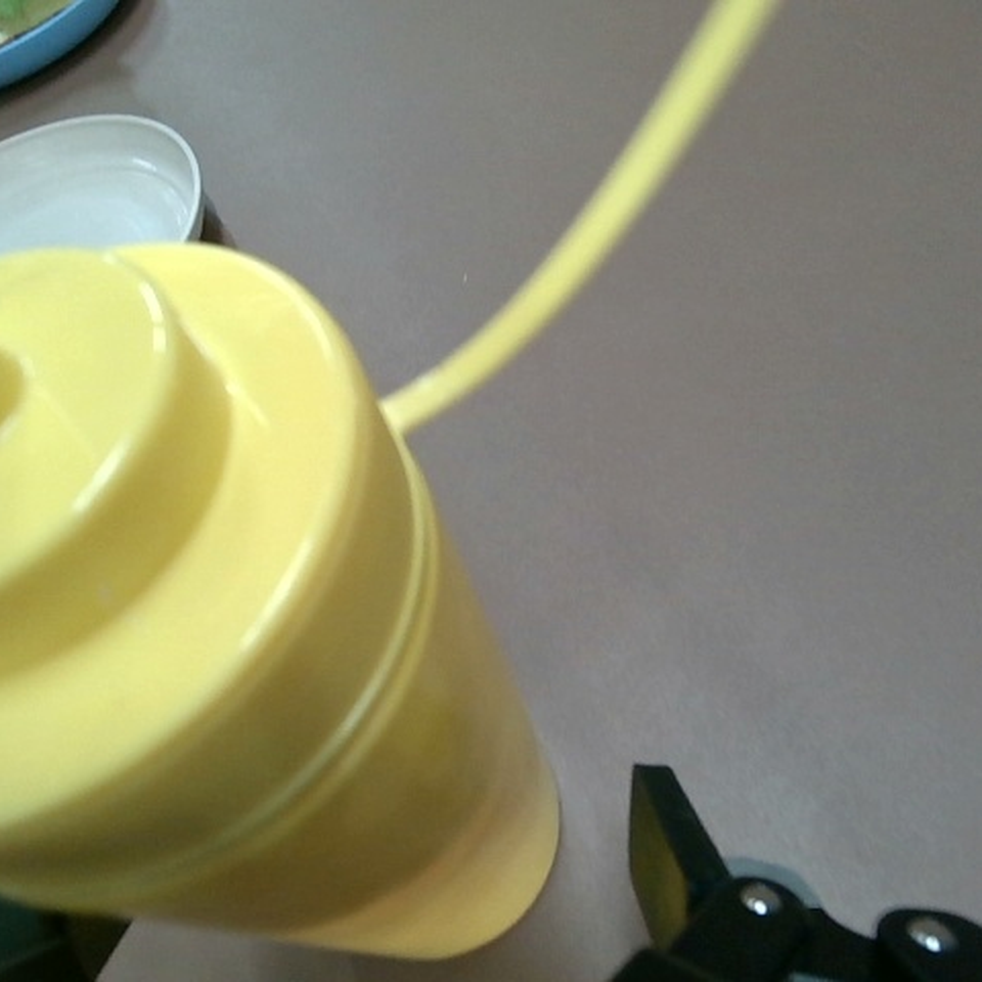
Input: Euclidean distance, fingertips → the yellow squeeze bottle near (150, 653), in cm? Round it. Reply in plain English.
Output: The separation between the fingertips and the yellow squeeze bottle near (150, 653) measures 11 cm.
